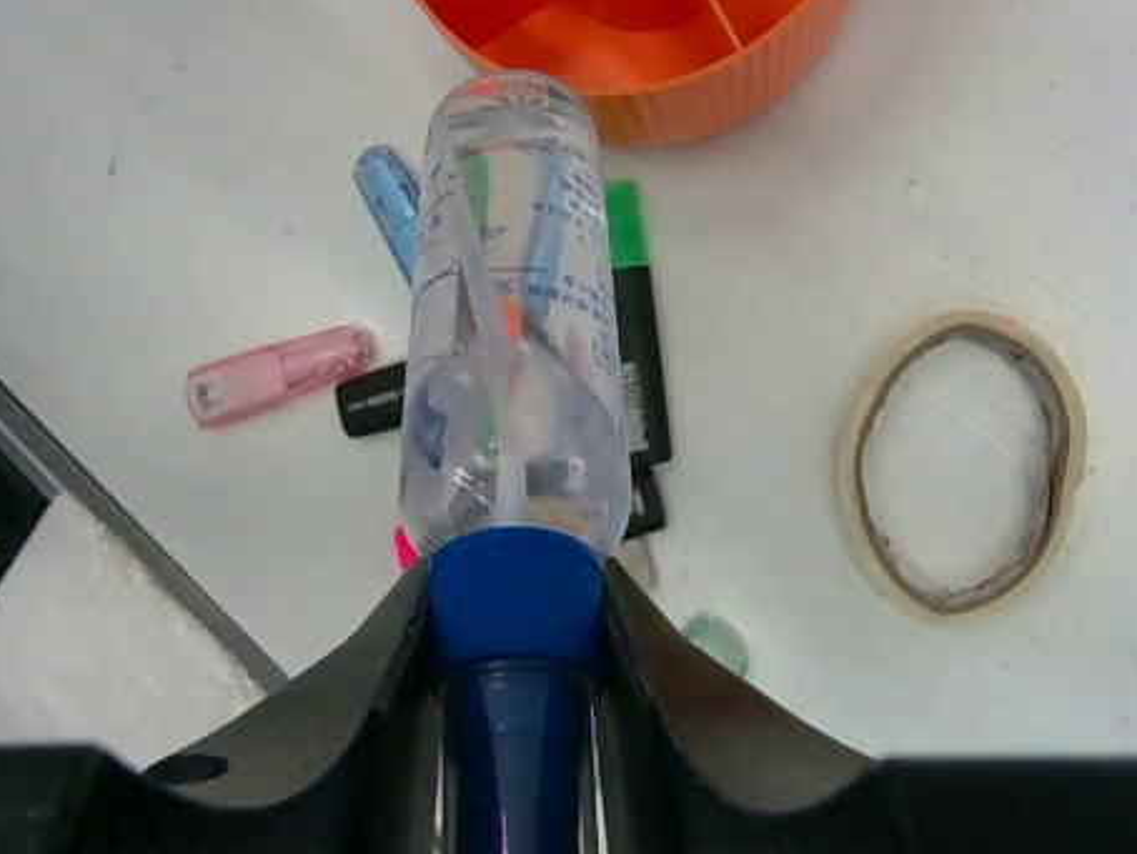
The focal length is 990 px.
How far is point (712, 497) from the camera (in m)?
0.367
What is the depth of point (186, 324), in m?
0.431
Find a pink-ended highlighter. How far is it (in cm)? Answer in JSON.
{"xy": [234, 389], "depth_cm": 41.0}
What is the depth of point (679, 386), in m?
0.369
